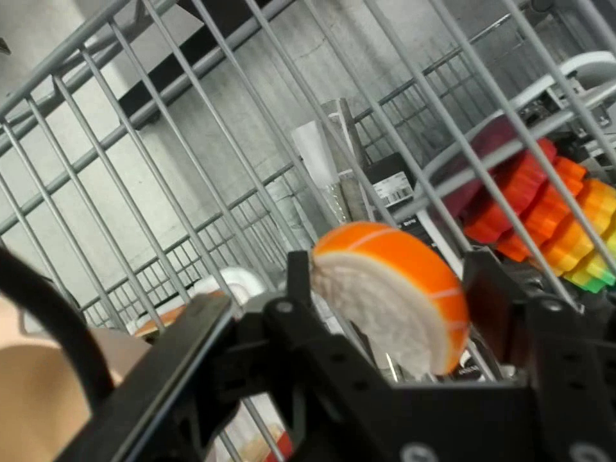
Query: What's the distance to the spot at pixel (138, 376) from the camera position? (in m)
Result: 0.096 m
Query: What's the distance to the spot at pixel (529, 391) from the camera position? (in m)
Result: 0.095 m
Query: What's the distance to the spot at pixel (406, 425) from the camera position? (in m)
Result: 0.074 m
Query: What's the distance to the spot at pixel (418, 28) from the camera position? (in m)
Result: 0.919 m
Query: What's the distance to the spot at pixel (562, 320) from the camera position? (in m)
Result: 0.117 m
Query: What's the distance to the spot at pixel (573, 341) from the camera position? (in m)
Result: 0.101 m
